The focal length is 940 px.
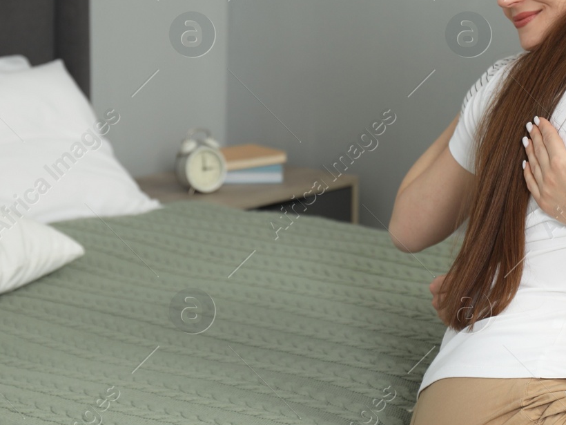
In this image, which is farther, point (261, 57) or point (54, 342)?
point (261, 57)

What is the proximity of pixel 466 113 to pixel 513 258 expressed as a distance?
0.75ft

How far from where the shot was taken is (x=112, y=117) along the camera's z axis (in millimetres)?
3179

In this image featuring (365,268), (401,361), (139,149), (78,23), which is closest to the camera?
(401,361)

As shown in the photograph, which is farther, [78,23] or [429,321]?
[78,23]

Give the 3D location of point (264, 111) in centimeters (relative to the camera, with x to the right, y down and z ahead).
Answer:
(-7, -38, 353)

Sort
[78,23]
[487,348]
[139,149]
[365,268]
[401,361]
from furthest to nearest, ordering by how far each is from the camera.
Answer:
1. [139,149]
2. [78,23]
3. [365,268]
4. [401,361]
5. [487,348]

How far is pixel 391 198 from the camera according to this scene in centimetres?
325

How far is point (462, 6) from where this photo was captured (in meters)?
2.94

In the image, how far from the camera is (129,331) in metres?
1.66

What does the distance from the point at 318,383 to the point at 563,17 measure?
0.65 metres

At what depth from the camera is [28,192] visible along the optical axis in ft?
7.26

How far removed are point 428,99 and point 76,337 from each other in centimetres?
175

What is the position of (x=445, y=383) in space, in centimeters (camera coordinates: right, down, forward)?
(18, 19, 107)

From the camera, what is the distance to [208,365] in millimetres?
1506

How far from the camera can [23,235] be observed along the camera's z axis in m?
1.84

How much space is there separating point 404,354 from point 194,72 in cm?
214

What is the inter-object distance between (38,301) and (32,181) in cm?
51

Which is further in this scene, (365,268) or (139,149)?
(139,149)

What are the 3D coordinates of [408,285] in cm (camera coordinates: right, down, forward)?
(25, 14, 186)

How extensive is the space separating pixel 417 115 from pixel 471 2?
413 millimetres

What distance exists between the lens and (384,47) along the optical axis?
10.3 ft

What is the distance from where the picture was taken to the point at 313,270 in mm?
1947
